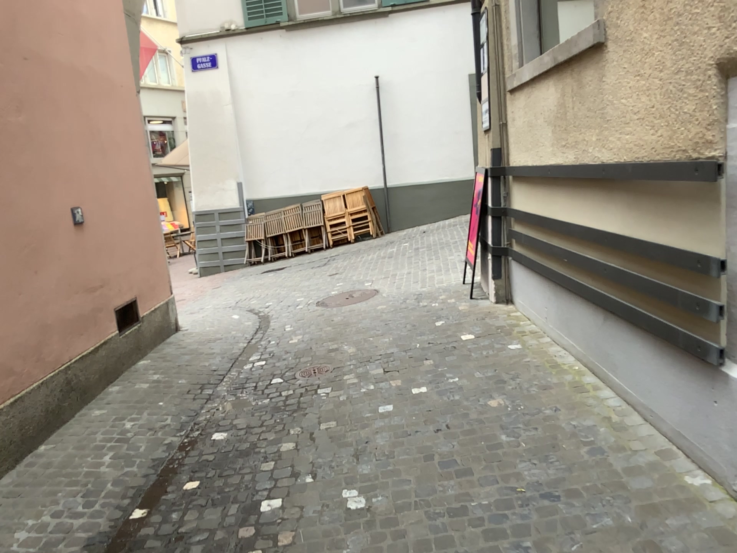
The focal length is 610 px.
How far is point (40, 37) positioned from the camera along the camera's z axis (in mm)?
4223

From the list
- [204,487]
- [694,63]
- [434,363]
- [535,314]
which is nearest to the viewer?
[694,63]

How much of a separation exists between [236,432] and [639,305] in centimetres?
246

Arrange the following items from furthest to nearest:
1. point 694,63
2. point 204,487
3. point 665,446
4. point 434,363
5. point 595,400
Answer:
point 434,363 > point 595,400 > point 204,487 > point 665,446 > point 694,63

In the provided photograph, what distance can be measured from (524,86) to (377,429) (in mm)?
2784

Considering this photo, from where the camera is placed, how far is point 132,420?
4133mm

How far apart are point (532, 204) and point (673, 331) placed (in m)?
2.10

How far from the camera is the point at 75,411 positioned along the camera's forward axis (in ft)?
13.9

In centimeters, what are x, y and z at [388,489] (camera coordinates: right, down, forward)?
(12, 100, 287)

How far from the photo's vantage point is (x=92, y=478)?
3.35 m

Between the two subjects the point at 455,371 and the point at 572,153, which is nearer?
the point at 572,153

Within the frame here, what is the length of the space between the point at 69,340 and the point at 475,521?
10.0 ft

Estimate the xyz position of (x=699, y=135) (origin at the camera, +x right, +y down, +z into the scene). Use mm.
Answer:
(1317, -552, 2391)

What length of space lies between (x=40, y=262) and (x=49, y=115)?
3.48ft

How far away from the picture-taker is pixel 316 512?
2.79 metres

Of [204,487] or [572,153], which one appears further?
[572,153]

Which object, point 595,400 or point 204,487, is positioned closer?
point 204,487

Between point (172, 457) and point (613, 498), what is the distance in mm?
2382

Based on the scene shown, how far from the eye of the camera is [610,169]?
3166 mm

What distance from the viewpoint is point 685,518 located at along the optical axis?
232cm

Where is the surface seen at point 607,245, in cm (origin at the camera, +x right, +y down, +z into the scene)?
(135, -18, 338)

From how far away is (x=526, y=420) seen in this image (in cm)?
330

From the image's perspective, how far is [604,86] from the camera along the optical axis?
324cm
